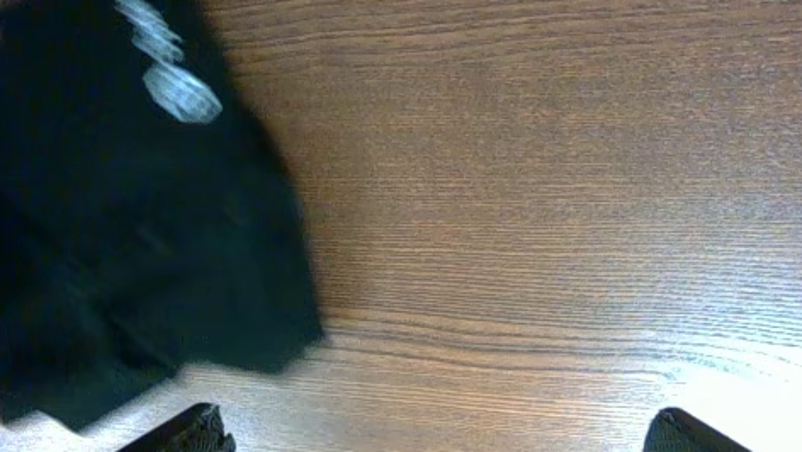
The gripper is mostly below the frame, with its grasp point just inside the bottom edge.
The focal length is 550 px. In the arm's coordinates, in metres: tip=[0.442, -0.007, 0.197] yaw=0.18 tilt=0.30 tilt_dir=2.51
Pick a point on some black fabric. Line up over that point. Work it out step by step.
Black fabric: at (102, 259)
Going straight down, the gripper lands at: (518, 218)
Gap right in the picture ≈ -0.221 m
Gap up in the picture ≈ -0.024 m
Picture right, in the arm's axes = (cos(yaw), sin(yaw)) = (cos(0.18), sin(0.18)) = (0.984, 0.179)
Picture up, in the arm's axes = (-sin(yaw), cos(yaw)) = (-0.179, 0.984)
Move = gap right * picture right + gap up * picture up = -0.221 * (0.984, 0.179) + (-0.024) * (-0.179, 0.984) = (-0.213, -0.063) m
Goal = tip + move = (0.442, -0.007) + (-0.213, -0.063) = (0.229, -0.070) m
Distance to move = sqrt((-0.213)^2 + (-0.063)^2) = 0.222 m
Lined up before moving (within 0.02 m)? 0.222 >= 0.02, so no
